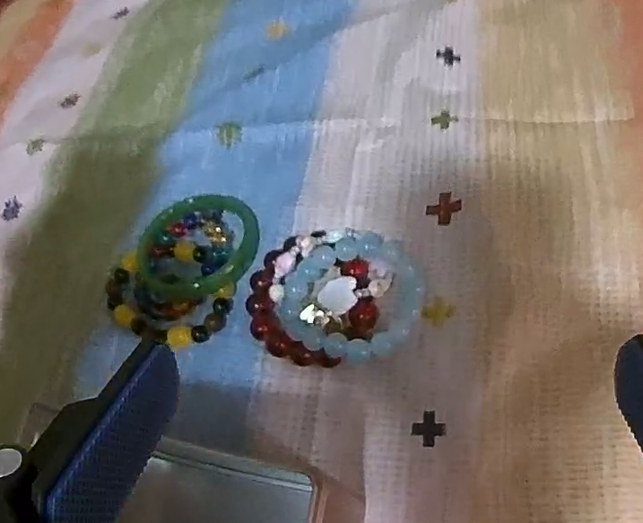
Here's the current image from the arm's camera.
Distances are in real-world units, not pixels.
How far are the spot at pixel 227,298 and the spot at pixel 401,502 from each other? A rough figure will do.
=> 138 mm
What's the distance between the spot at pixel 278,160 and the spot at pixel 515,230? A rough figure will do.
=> 147 mm
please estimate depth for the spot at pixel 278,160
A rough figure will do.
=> 330 mm
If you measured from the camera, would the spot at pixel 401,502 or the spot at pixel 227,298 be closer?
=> the spot at pixel 401,502
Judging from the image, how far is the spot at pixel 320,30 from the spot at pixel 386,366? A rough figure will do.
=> 258 mm
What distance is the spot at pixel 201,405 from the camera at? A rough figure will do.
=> 270 mm
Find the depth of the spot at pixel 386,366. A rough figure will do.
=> 251 mm
